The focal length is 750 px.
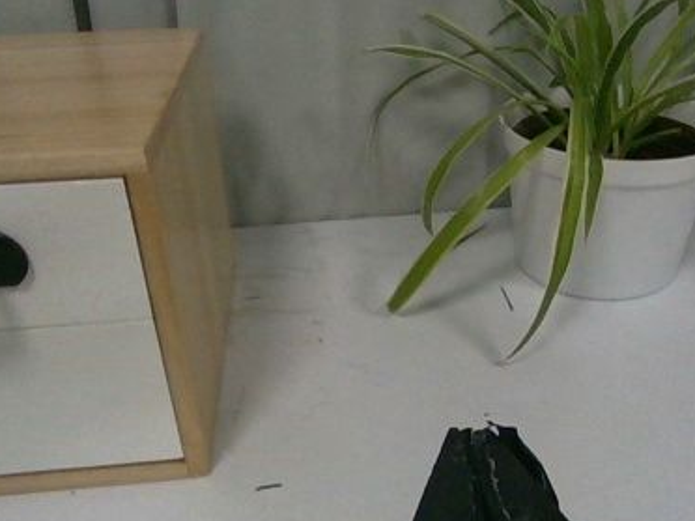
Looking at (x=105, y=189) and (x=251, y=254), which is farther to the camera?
(x=251, y=254)

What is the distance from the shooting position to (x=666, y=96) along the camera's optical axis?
592 millimetres

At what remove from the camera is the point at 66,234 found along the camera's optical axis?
1.179 ft

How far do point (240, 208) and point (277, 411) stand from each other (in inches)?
9.98

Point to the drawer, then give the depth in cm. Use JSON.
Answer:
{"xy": [64, 228], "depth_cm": 35.7}

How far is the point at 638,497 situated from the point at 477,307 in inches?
8.38

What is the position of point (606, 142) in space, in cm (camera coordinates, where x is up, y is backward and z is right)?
(9.3, -58.1, 20.5)

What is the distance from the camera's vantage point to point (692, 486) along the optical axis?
435 mm

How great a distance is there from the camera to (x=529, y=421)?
49.0 centimetres

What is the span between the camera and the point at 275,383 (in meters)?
0.532

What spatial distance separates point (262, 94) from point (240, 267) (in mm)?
153

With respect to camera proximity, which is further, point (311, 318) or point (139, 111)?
point (311, 318)

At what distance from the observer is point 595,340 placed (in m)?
0.560

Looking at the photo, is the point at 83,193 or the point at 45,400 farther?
the point at 45,400

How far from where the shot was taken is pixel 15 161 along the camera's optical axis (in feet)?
1.119

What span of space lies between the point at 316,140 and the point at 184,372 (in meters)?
0.321

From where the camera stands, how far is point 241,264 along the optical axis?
0.675 m

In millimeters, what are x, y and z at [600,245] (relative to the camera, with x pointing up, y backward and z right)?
(12, -580, 200)
